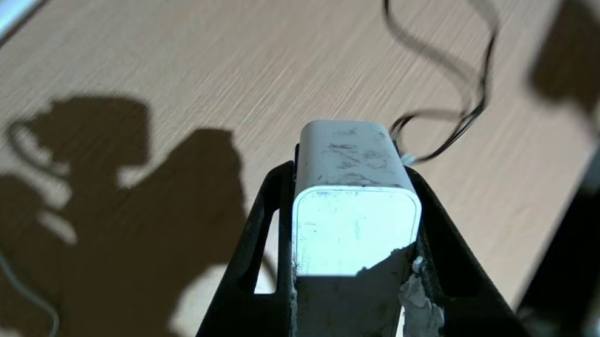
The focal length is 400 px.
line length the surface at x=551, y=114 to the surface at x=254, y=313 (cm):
35.8
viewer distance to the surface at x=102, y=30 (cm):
30.5
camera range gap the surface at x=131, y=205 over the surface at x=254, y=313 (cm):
19.5
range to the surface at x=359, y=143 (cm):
11.0
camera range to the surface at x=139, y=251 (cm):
26.4
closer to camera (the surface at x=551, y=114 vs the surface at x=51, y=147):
surface at x=51, y=147
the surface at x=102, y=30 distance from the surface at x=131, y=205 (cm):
13.7
